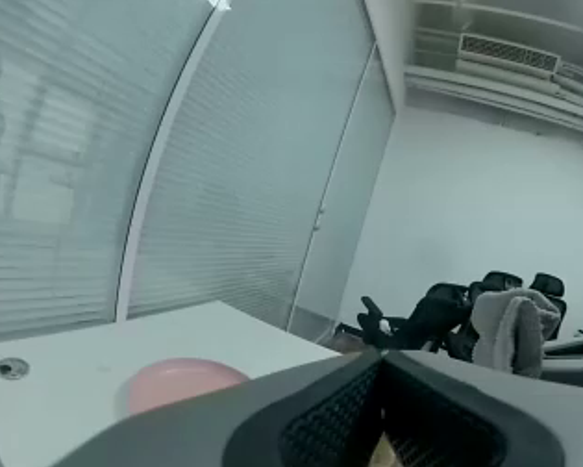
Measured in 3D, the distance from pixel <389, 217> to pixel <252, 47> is 1938 millimetres.
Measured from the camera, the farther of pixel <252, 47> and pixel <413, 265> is pixel <413, 265>.
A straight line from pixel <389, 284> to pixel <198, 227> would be 1927 millimetres long.
